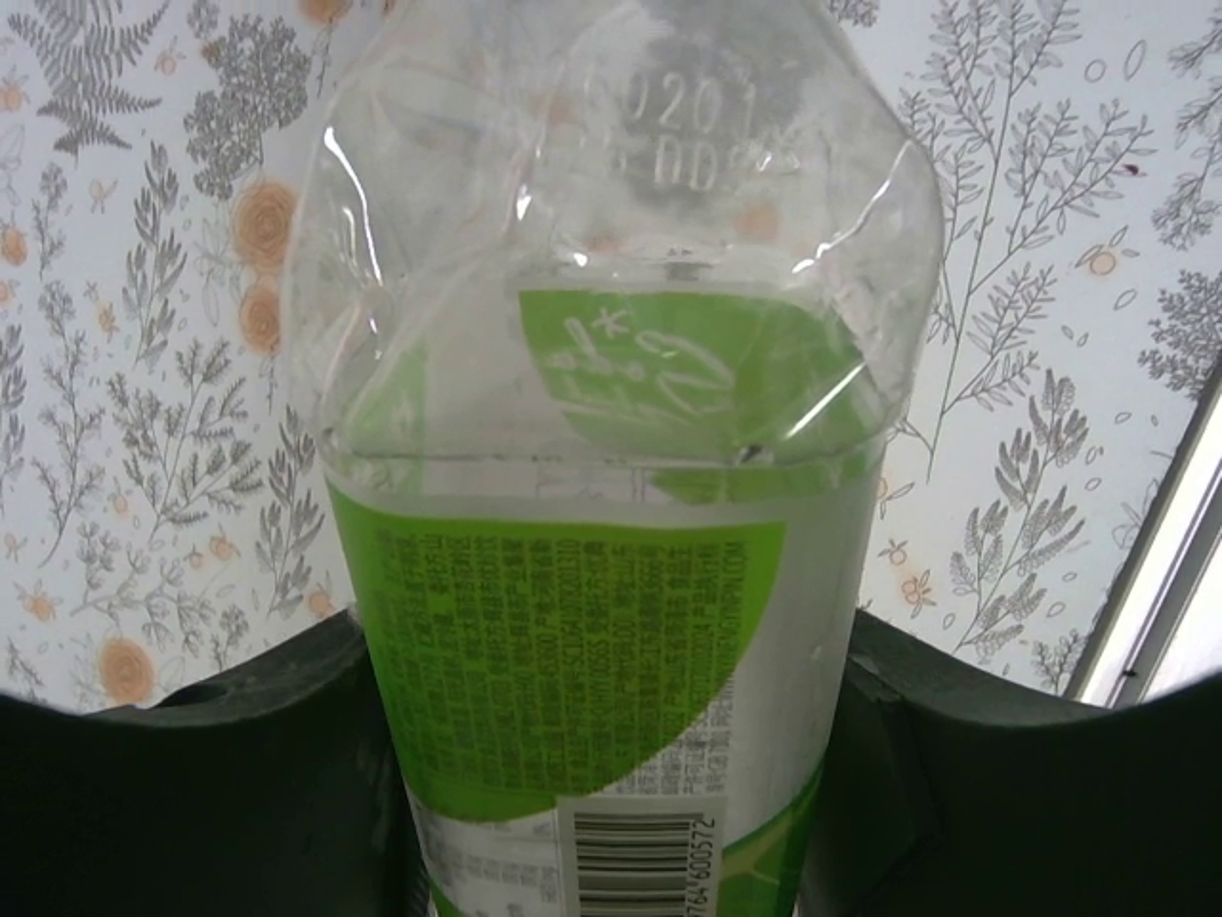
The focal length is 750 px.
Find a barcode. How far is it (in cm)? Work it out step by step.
Pixel: (642, 854)
Endpoints: (564, 856), (720, 856)
Apparent span = 720 - 564 = 156 px
Physical span ~ 1.7 cm
Depth = focal length * physical span / apparent span = 750 * 1.7 / 156 = 8.2 cm
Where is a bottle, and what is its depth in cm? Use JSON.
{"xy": [655, 520], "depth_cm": 6.4}
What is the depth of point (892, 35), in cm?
26.0
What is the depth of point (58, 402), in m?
0.399
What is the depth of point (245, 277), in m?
0.352
